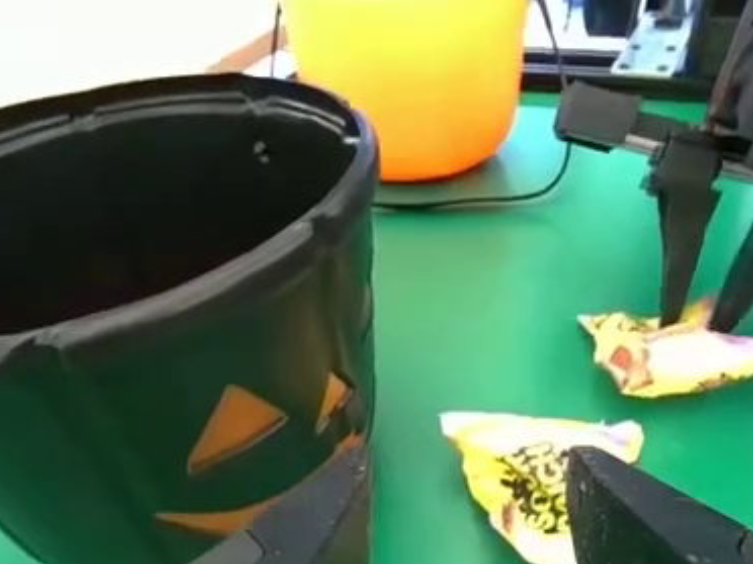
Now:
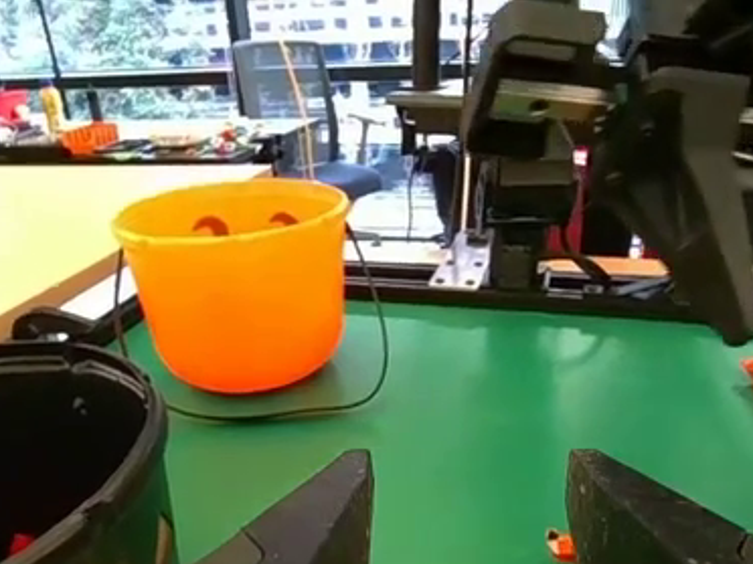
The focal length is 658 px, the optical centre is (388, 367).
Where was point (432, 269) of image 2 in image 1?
[605, 61]
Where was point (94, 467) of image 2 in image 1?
[275, 225]
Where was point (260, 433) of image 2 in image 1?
[422, 224]
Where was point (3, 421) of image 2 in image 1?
[180, 170]
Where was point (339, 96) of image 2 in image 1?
out of view
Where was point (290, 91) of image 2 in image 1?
out of view
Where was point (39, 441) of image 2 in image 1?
[218, 194]
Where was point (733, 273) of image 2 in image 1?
moved
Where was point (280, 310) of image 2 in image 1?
[452, 83]
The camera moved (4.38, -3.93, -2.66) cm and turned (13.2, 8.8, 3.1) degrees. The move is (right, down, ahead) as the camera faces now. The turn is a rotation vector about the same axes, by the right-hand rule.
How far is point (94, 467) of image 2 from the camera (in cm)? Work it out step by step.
In image 1: (275, 225)
Lens distortion: small
Corrected for the turn = (275, 225) rotated by (-13.2, -8.8, -3.1) degrees = (167, 386)
Disparity in y = 386 - 467 = -81 px
Pixels from centre = 386 - 367 = 19 px
Depth = (focal length · move down - pixels from centre · move ahead) / disparity = (658 · (-3.93) - 19 · (-2.66)) / (-81) = (-2585.94 - (-50.54)) / (-81) = -2535.4 / (-81) = 31.3 cm
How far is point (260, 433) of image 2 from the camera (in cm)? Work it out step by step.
In image 1: (422, 224)
Lens distortion: small
Corrected for the turn = (422, 224) rotated by (-13.2, -8.8, -3.1) degrees = (317, 379)
Disparity in x = 317 - 260 = 57 px
Pixels from centre = 317 - 388 = -71 px
Depth = (focal length · move right - pixels from centre · move ahead) / disparity = (658 · 4.38 - (-71) · (-2.66)) / 57 = (2882.04 - 188.86) / 57 = 2693.18 / 57 = 47.2 cm
